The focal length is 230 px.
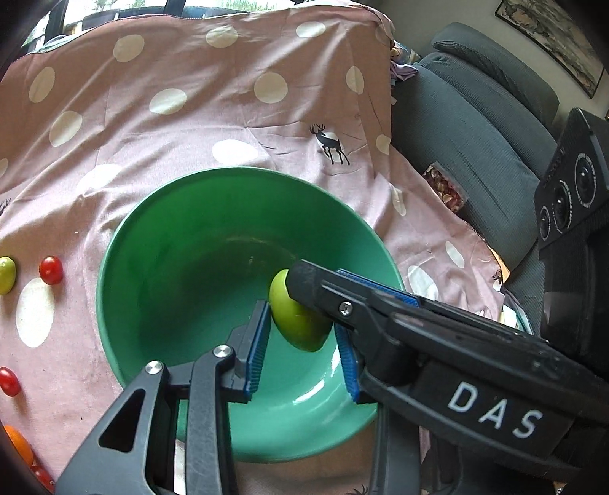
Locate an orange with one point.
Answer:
(17,446)

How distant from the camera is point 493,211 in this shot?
1.451 feet

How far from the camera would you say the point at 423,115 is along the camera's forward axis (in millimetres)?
510

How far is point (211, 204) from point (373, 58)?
520 mm

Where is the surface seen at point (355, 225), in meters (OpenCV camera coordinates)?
(0.044, -0.020, 0.199)

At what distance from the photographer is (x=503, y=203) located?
43.0cm

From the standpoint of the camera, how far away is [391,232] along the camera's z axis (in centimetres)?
36.2

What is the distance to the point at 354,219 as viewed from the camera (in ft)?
0.65

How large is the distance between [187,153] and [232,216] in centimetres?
16.1

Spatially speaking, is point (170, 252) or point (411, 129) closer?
point (170, 252)

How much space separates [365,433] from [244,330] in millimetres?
163

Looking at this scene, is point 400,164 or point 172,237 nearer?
point 172,237

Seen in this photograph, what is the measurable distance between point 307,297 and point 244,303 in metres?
0.12

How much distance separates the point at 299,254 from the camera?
0.759 ft

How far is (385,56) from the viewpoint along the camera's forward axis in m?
0.40

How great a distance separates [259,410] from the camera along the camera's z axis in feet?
0.45

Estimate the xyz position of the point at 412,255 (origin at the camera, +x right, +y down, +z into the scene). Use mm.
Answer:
(175, 10, 353)

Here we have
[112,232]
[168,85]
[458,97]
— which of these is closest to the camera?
[112,232]
